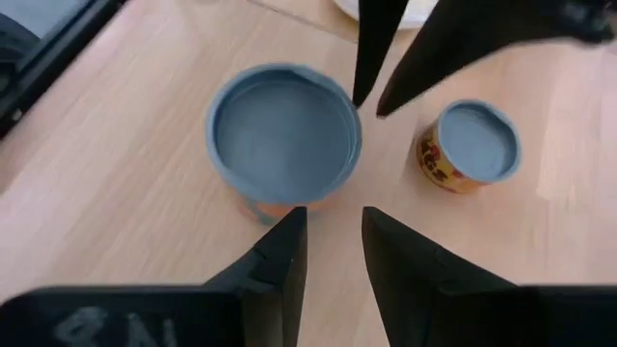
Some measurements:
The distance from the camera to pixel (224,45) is 20.6cm.
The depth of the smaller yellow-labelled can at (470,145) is 23.1cm.
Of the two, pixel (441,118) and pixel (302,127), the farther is pixel (441,118).
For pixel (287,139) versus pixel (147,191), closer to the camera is pixel (287,139).
